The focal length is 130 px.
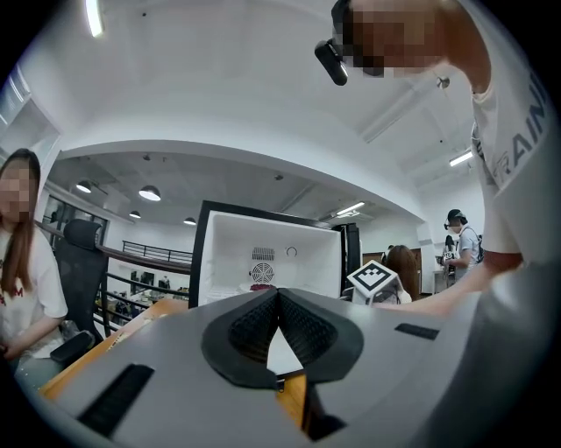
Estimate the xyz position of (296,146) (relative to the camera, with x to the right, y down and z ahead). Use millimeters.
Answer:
(227, -974, 1512)

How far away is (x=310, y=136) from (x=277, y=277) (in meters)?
1.935

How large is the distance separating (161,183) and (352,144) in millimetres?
4707

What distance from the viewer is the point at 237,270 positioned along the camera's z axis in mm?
446

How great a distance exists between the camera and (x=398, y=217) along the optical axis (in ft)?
12.279

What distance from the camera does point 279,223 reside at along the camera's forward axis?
32.0cm

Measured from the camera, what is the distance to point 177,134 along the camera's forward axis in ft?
3.420

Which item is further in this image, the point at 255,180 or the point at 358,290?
the point at 255,180

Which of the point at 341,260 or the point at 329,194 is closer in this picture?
the point at 341,260

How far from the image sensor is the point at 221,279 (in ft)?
1.369

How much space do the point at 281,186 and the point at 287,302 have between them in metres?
3.410

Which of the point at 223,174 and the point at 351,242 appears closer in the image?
the point at 351,242

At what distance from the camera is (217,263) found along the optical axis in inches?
16.64

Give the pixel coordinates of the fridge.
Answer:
[264,253]

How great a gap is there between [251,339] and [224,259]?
0.411 metres

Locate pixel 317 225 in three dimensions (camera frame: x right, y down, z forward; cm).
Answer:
(11.0, 0.4, 36.2)

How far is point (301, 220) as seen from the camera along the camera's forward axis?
1.133 feet

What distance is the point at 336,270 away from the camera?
0.366m
